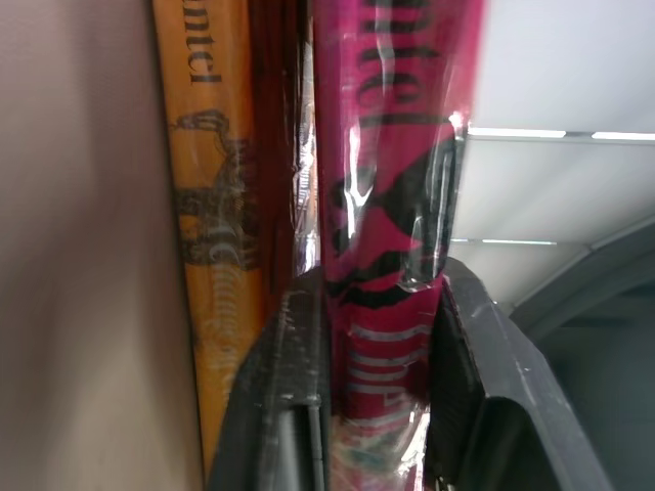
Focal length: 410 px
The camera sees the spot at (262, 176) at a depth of ten centimetres.
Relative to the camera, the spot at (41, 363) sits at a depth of seven centimetres.
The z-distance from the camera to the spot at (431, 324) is seven centimetres.
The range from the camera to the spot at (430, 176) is six centimetres.
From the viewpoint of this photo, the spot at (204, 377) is thirteen centimetres away.
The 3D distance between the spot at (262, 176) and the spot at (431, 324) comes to six centimetres.
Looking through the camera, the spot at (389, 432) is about eight centimetres away.
